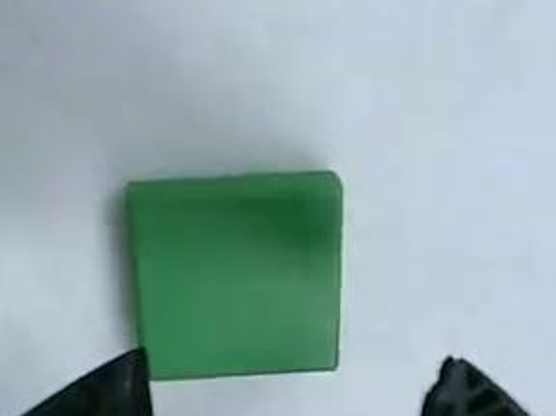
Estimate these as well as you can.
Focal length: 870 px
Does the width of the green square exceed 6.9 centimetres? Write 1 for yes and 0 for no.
0
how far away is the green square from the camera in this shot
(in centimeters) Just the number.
14.9
